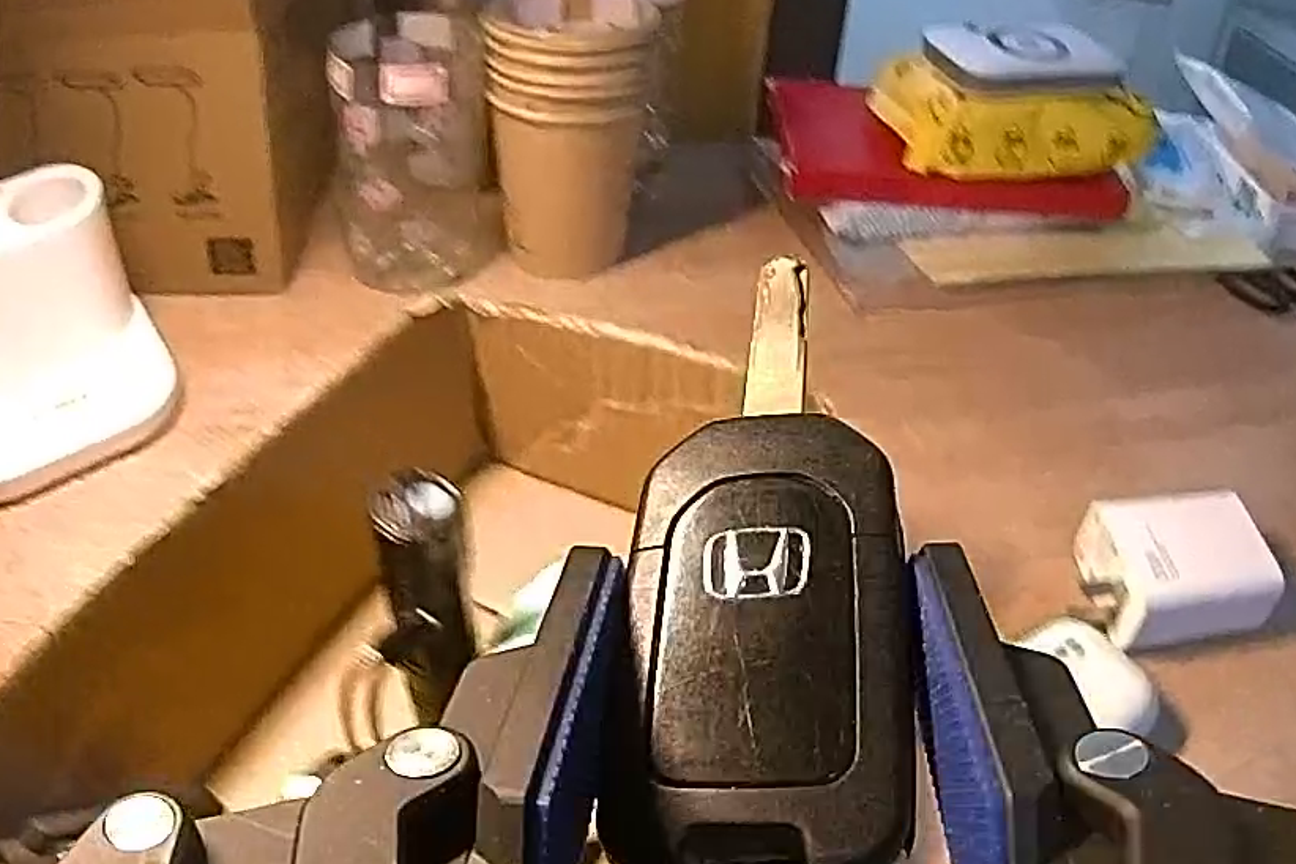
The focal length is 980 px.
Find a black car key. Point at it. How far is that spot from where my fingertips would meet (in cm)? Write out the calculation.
Where the fingertips would meet: at (765, 582), depth ≈ 12.9 cm
Black car key: at (762, 716), depth ≈ 9.8 cm
Ahead = object depth − fingertip depth = 9.8 − 12.9 = -3.1 cm
Right of the fingertips ≈ -0.1 cm
Down from the fingertips ≈ 0.6 cm
Distance = √(ahead² + right² + down²) = √((-3.1)² + (-0.1)² + 0.6²) = 3.2 cm
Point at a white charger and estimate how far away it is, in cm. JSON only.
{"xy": [1183, 566], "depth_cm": 27.5}
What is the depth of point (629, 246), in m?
0.445
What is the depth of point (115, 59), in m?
0.306
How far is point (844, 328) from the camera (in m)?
0.409
